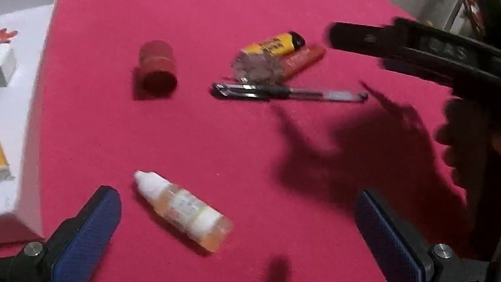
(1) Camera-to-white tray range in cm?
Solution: 13.8 centimeters
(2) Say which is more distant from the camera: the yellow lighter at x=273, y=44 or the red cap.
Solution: the yellow lighter
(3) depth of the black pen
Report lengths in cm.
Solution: 23.5 centimeters
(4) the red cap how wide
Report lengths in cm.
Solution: 2.7 centimeters
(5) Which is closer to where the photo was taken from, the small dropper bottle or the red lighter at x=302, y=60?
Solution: the small dropper bottle
